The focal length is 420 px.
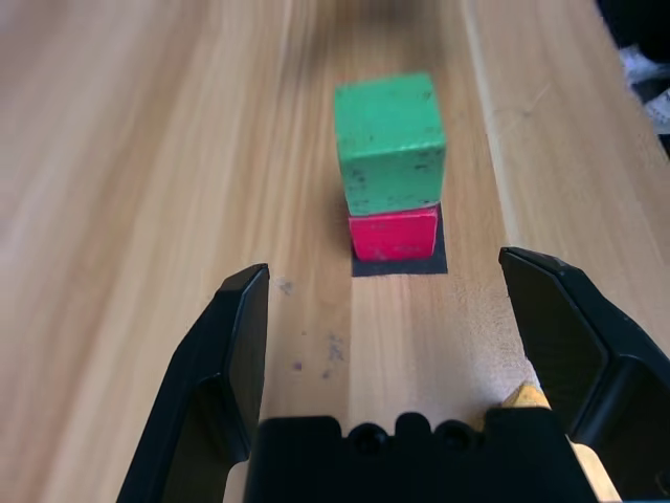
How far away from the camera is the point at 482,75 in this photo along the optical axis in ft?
0.907

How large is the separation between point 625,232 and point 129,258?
27.2cm

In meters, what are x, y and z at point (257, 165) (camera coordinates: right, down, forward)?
(-0.051, -0.056, 0.267)

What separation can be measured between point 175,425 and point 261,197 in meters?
0.198

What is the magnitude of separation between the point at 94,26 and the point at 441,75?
333 millimetres

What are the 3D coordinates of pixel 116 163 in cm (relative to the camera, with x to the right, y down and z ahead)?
(-15.4, -6.2, 28.8)

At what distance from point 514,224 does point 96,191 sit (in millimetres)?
265

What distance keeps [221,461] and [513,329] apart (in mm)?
152

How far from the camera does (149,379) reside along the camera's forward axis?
0.204 m

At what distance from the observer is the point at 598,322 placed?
0.259 feet

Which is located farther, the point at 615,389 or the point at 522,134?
the point at 522,134

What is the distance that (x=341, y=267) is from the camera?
0.220 meters

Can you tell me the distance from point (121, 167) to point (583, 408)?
0.299 meters

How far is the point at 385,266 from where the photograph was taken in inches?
8.51

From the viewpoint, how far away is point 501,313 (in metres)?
0.195

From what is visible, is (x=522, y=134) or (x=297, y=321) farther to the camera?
(x=522, y=134)

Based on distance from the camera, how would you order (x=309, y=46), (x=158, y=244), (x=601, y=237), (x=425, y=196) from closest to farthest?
(x=425, y=196) < (x=601, y=237) < (x=158, y=244) < (x=309, y=46)

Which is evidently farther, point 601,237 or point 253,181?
point 253,181

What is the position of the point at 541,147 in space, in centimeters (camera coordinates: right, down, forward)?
(12.0, -6.1, 24.0)

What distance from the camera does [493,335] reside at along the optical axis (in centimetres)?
19.0

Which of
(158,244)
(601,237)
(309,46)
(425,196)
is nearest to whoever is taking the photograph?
(425,196)

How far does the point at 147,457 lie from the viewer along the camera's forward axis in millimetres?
61

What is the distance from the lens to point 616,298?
190mm
